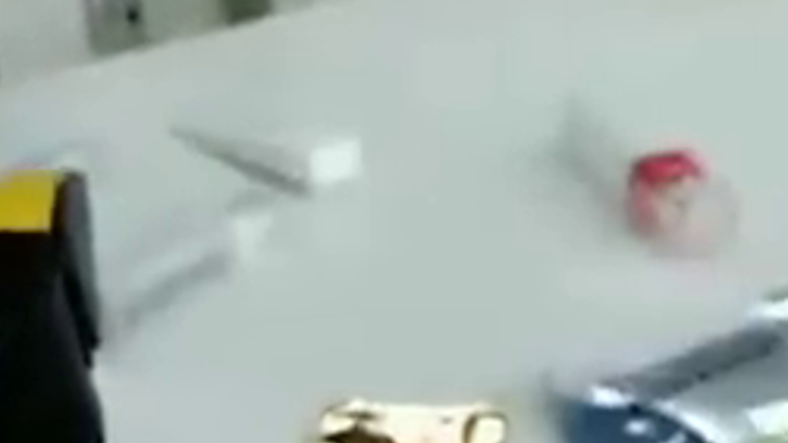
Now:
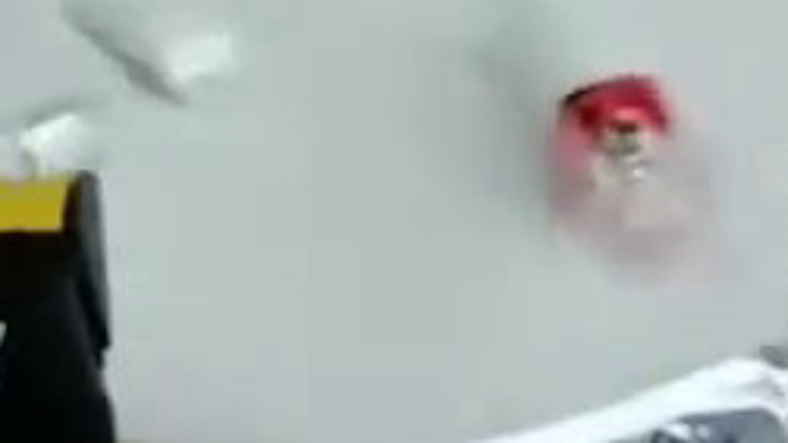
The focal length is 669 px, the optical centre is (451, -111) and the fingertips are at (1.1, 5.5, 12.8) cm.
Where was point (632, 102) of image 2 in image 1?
[682, 165]
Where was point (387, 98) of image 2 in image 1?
[490, 188]
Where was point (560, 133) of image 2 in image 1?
[631, 188]
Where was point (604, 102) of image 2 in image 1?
[657, 167]
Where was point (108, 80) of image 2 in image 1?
[250, 184]
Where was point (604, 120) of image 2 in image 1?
[659, 179]
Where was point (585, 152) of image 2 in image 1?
[649, 199]
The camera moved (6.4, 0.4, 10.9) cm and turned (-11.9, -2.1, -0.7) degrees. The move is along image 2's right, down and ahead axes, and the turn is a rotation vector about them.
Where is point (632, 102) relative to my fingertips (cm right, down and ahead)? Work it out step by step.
Match in image 1: (682, 165)
Lens distortion: too large to triangulate
Depth ≈ 20.9 cm
Right of the camera ≈ 6.0 cm
Down from the camera ≈ 7.1 cm
From the fingertips = (right, down, depth) − fingertips = (6.0, 7.1, 20.9) − (1.1, 5.5, 12.8) = (4.9, 1.6, 8.1) cm
Between the fingers? no
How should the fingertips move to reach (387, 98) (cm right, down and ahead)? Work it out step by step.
Match in image 1: (490, 188)
Lens distortion: large, but it mostly cancels out here
Corrected for the turn = (490, 188) rotated by (11.9, 2.1, 0.7) degrees = (509, 35)
Shift in x = 509 − 387 = 122 px
Pixels from centre = 509 − 451 = 58 px
Depth = (focal length × move right − pixels from centre × move ahead) / shift = (669 × 6.4 − 58 × 10.9) / 122 = (4281.6 − 632.2) / 122 = 3649.4 / 122 = 29.9 cm
Right of the camera ≈ -3.0 cm
Down from the camera ≈ 9.7 cm
From the fingertips = (right, down, depth) − fingertips = (-3.0, 9.7, 29.9) − (1.1, 5.5, 12.8) = (-4.1, 4.2, 17.1) cm
Between the fingers? no
